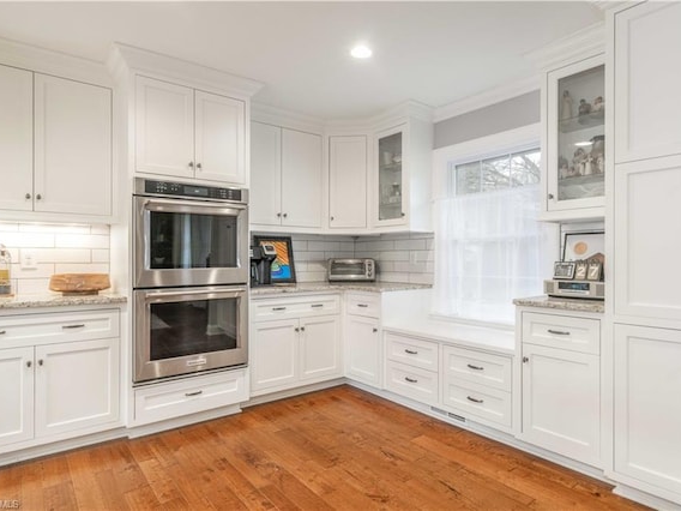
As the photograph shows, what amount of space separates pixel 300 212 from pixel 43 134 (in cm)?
200

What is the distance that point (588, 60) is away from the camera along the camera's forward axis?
8.09 feet

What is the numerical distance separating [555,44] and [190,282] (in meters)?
2.79

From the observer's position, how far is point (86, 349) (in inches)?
105

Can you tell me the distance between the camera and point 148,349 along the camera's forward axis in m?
2.80

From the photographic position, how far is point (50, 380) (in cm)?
257

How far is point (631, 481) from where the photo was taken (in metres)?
2.00

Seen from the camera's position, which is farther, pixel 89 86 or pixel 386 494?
pixel 89 86

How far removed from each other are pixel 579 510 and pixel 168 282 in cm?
264

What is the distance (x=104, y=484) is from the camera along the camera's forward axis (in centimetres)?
226

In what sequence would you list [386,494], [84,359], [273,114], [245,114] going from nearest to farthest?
[386,494], [84,359], [245,114], [273,114]

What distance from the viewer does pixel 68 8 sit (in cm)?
227

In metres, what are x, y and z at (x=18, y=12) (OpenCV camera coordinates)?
(-1.72, -1.30, 2.31)

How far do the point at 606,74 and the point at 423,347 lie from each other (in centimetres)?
205

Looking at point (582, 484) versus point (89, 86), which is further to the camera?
point (89, 86)

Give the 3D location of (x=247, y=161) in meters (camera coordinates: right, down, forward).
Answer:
(-0.70, -0.71, 3.24)

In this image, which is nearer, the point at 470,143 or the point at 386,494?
the point at 386,494

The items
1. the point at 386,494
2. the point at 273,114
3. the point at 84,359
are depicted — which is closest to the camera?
the point at 386,494

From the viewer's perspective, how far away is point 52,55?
108 inches

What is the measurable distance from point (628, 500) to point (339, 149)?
3355 mm

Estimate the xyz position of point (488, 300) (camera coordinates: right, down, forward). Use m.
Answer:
(1.18, 0.36, 3.35)

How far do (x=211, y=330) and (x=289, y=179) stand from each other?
1580 mm

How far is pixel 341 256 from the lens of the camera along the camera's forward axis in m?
4.56
